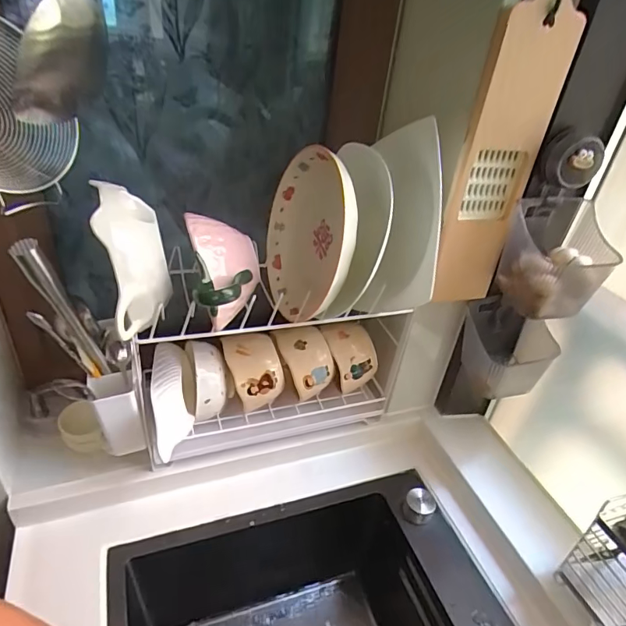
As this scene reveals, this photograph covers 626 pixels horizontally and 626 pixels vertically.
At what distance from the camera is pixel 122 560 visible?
0.555 meters

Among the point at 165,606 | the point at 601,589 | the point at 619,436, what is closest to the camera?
the point at 601,589

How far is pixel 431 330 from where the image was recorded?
2.314ft

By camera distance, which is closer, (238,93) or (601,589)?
(601,589)

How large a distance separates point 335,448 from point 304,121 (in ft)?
1.637

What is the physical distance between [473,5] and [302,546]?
0.874 metres

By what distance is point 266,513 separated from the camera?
2.047 feet

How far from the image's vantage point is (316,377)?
0.641 meters

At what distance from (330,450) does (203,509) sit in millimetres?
204

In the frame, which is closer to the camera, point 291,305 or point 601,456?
point 291,305

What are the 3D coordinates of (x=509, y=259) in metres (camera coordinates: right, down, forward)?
(0.240, -0.065, 0.564)

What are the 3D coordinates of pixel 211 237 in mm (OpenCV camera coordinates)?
(-103, -76, 468)

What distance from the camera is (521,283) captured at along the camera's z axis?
544mm

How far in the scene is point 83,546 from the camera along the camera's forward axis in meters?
0.596

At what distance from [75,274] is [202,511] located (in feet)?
1.242

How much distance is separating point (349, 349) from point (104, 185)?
1.221 ft

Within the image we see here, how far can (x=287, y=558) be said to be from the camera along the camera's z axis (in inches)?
28.82

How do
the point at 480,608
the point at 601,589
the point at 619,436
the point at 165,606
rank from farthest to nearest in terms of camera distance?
the point at 619,436 → the point at 165,606 → the point at 480,608 → the point at 601,589

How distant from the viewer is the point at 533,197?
549 mm

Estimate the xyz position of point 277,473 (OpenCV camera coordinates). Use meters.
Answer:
(-0.052, 0.236, 0.669)

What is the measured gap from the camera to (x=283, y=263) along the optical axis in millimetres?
627

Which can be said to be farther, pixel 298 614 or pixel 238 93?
pixel 238 93

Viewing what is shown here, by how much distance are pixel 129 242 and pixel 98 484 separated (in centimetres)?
34.0
